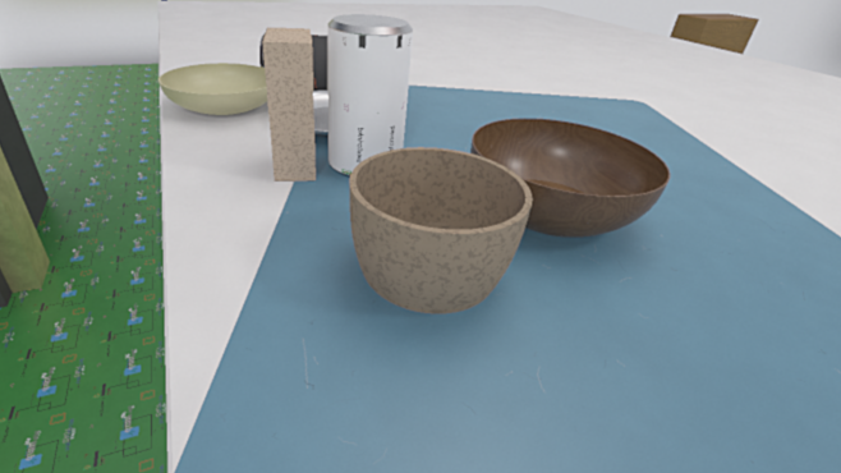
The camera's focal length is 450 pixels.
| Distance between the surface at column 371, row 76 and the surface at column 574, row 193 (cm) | 16.8 |
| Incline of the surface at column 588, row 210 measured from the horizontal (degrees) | 82 |
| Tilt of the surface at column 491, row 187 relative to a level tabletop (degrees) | 88 |
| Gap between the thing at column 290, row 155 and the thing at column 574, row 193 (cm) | 12.3 |
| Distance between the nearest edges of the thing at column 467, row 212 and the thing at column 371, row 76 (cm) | 7.0 |
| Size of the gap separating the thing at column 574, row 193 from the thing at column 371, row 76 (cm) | 6.0 |
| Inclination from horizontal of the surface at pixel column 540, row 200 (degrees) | 83 |
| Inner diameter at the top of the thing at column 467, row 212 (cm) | 9.6 |
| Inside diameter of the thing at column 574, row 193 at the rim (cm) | 13.9 |
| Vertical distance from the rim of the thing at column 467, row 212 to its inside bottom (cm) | 5.2 |
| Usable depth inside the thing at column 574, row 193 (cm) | 4.7 |
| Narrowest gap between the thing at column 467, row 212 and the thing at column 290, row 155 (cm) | 8.9 |
